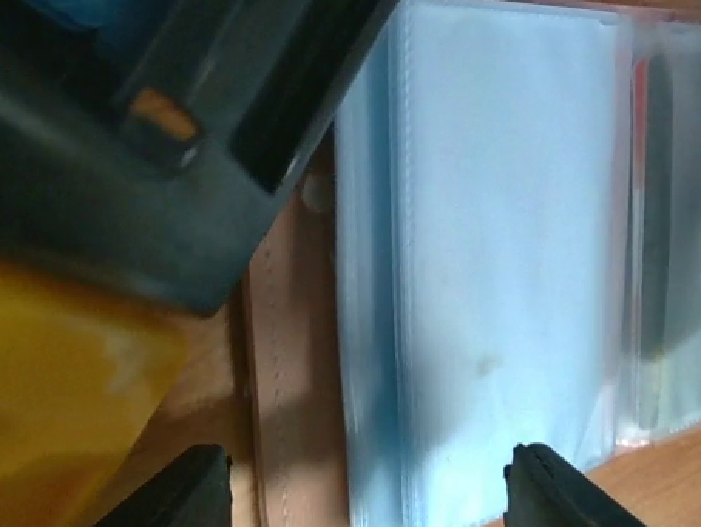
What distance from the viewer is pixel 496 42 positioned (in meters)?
0.102

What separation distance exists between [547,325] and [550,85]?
45 mm

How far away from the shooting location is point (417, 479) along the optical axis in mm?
105

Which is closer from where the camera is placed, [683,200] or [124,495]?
[124,495]

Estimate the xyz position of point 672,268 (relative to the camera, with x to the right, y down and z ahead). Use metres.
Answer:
(0.073, 0.001, 0.136)

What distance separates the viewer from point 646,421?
14.0cm

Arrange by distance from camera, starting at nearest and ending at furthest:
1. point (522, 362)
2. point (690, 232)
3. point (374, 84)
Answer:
point (374, 84), point (522, 362), point (690, 232)

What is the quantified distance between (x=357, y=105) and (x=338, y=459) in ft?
0.212

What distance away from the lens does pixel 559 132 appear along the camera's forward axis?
0.371 ft

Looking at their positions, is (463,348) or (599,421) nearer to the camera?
(463,348)

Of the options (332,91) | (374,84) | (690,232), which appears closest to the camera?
(332,91)

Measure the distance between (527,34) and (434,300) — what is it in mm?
50

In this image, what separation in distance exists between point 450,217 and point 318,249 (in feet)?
0.076

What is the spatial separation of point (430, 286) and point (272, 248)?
0.027 metres

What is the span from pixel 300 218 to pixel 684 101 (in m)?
0.091

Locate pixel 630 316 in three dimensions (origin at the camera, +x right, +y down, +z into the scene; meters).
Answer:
(0.062, 0.012, 0.132)

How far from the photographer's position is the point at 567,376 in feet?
0.404

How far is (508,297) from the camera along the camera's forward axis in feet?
0.365

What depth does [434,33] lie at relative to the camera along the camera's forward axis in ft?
0.306

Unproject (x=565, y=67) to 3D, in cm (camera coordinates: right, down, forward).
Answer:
(4.0, -3.7, 11.2)

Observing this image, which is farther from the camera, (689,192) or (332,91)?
(689,192)

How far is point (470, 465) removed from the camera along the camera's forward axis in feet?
0.363

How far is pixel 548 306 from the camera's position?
11.8 centimetres
